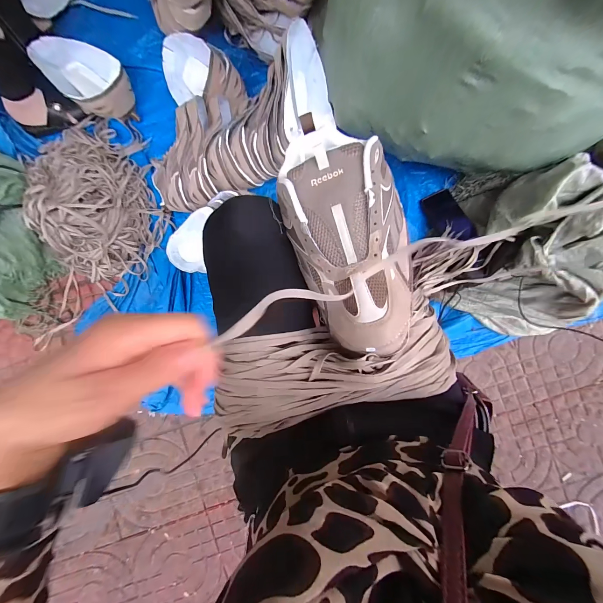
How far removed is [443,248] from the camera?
695 mm

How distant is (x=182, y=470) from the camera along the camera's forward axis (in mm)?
787

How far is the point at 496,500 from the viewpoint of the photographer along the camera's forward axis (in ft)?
0.563

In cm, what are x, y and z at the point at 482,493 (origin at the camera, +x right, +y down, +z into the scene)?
(12.1, 12.8, 17.8)

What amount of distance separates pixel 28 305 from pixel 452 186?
49.76 inches

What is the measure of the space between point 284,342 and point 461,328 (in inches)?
25.54

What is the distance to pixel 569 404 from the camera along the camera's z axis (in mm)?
759

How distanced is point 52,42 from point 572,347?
1.647 m

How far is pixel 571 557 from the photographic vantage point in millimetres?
139

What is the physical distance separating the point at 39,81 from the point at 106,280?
0.534 meters

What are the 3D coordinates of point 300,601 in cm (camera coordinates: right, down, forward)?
(0.0, 15.5, 13.7)

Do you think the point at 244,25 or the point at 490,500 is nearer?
the point at 490,500

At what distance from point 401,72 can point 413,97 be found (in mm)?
51

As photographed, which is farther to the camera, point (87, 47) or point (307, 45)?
point (87, 47)

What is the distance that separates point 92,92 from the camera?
28.48 inches

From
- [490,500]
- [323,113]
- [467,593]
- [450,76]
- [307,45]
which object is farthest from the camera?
[323,113]

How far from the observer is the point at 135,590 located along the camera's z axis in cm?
77.0

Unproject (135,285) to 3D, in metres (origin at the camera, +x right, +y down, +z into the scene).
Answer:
(-0.493, -0.046, 0.788)

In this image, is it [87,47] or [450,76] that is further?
[87,47]

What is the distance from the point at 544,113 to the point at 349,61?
392 mm

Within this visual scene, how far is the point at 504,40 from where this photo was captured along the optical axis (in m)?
0.406

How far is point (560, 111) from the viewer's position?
510mm

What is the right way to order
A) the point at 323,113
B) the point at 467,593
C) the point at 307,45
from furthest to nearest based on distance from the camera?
the point at 323,113
the point at 307,45
the point at 467,593
